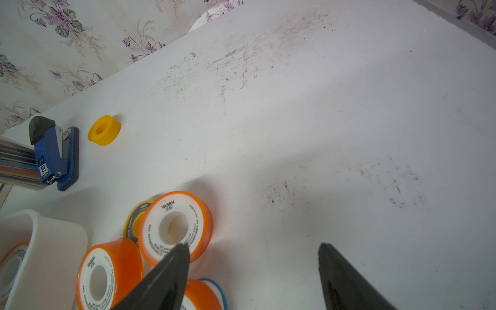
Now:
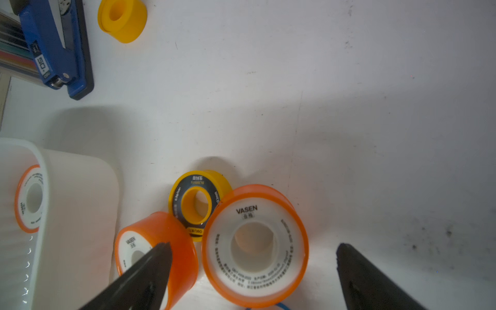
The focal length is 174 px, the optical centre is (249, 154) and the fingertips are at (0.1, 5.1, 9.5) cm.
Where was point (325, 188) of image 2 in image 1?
[223, 187]
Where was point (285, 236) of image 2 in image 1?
[192, 215]
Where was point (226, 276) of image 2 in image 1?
[156, 253]
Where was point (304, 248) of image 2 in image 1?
[204, 218]
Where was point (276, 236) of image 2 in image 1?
[187, 216]
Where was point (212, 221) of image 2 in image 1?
[145, 217]
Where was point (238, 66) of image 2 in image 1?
[172, 138]
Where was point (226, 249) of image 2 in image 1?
[155, 233]
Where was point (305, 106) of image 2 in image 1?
[208, 147]
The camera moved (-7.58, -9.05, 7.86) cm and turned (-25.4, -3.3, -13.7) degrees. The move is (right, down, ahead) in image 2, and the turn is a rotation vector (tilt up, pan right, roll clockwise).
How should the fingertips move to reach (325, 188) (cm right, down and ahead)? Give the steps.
Same point in image 1: (223, 187)
Lens distortion: small
Corrected for the turn = (223, 187) rotated by (25.4, 3.3, 13.7) degrees = (235, 103)
Disparity in x = 235 - 325 = -90 px
Pixels from centre = 235 - 249 = -14 px
Depth = (focal length × move right - pixels from centre × move ahead) / disparity = (174 × (-7.58) - (-14) × 7.86) / (-90) = (-1318.92 - (-110.04)) / (-90) = -1208.88 / (-90) = 13.4 cm
Right of the camera = (x - centre x) × depth / focal length = (325 - 249) × 13.4 / 174 = 5.9 cm
Down from the camera = (y - centre y) × depth / focal length = (188 - 154) × 13.4 / 174 = 2.6 cm
Offset = (right, down, depth) - fingertips = (5.9, 2.6, 13.4) - (0.1, 5.1, 9.5) = (5.8, -2.5, 3.9) cm
If I closed now, would that point be between the fingertips? no
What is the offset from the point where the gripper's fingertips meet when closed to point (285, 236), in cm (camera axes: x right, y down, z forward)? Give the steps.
Same point in image 1: (192, 215)
Lens distortion: small
Corrected for the turn = (192, 215) rotated by (25.4, 3.3, 13.7) degrees = (202, 123)
Disparity in y = 123 - 236 = -113 px
Pixels from centre = 123 - 154 = -31 px
Depth = (focal length × move down - pixels from centre × move ahead) / disparity = (174 × (-9.05) - (-31) × 7.86) / (-113) = (-1574.7 - (-243.66)) / (-113) = -1331.04 / (-113) = 11.8 cm
Right of the camera ≈ 2.4 cm
Down from the camera ≈ 5.2 cm
Offset = (right, down, depth) - fingertips = (2.4, 5.2, 11.8) - (0.1, 5.1, 9.5) = (2.3, 0.1, 2.3) cm
If I closed now, would that point be between the fingertips? no
